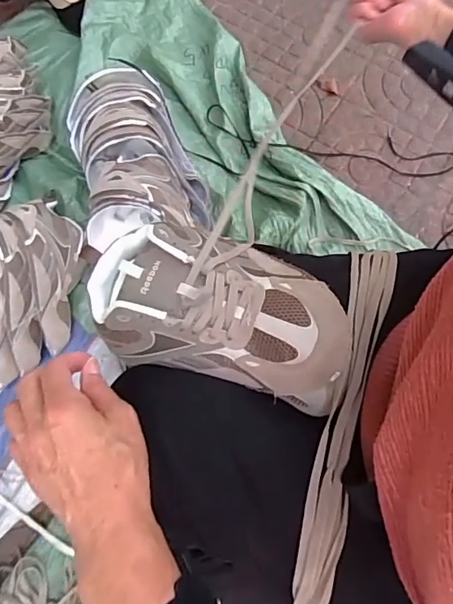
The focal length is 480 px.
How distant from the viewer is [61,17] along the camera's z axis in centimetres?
93.6

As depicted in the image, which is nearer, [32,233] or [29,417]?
[29,417]

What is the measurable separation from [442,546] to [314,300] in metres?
0.233

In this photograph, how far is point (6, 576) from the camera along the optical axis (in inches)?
28.85

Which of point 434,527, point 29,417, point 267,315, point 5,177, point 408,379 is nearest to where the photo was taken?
point 434,527

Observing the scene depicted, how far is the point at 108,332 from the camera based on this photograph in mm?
459

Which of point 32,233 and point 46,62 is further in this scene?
point 46,62

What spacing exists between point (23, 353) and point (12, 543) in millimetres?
260

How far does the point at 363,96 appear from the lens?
94.9 centimetres

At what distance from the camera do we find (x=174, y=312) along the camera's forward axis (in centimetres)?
43.6

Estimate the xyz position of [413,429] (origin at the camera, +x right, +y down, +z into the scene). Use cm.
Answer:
(11.2, 7.1, 29.9)

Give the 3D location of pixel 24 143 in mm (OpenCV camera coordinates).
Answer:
(-347, -280, 791)

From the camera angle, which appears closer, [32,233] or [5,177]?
[32,233]

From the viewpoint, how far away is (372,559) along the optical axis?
1.291 feet

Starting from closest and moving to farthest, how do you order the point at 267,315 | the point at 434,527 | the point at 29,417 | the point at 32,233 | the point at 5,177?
the point at 434,527
the point at 29,417
the point at 267,315
the point at 32,233
the point at 5,177

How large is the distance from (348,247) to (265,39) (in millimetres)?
515

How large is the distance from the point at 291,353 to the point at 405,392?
13.3cm

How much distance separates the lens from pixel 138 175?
0.703 meters

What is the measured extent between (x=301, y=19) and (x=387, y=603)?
1043 mm

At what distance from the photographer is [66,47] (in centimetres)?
94.9

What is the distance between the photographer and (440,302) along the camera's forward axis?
31.7cm

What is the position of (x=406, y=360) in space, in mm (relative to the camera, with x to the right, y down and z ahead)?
(124, 35, 335)

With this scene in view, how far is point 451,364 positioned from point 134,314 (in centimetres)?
26.1
